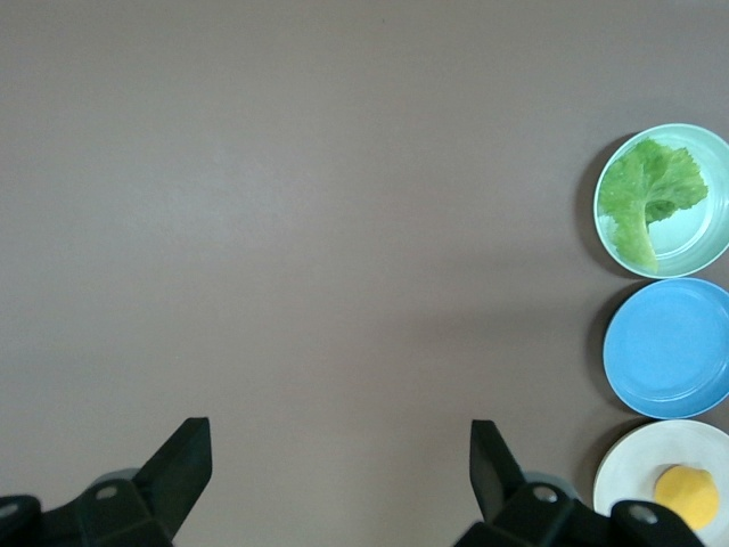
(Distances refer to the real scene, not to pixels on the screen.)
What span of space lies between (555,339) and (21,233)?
2.461 feet

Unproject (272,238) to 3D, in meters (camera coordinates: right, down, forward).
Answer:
(-0.129, -0.054, 0.599)

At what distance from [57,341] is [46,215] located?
175mm

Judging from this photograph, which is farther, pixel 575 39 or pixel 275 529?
pixel 275 529

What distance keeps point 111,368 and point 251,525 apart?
12.10 inches

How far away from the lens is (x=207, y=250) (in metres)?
0.600

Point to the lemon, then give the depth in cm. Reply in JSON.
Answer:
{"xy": [687, 495], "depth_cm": 60.5}

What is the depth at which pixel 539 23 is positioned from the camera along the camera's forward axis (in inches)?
22.27

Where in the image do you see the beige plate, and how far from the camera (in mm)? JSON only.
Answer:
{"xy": [627, 473], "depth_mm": 624}

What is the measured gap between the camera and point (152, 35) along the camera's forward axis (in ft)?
1.859

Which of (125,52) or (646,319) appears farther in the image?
(646,319)

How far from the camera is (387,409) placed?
0.628 m

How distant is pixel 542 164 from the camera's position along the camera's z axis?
58.7 centimetres

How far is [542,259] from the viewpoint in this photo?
23.72 inches

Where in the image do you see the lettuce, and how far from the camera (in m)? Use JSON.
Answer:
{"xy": [652, 188], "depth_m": 0.569}

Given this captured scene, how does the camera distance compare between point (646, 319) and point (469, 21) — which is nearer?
point (469, 21)

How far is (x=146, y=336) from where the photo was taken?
0.615 m

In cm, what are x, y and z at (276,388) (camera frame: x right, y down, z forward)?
(-13.0, 15.5, 62.4)

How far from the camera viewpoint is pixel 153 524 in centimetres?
8.7

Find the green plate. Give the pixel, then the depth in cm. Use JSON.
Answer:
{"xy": [706, 245], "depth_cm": 58.8}

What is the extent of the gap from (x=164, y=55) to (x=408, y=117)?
32.8cm
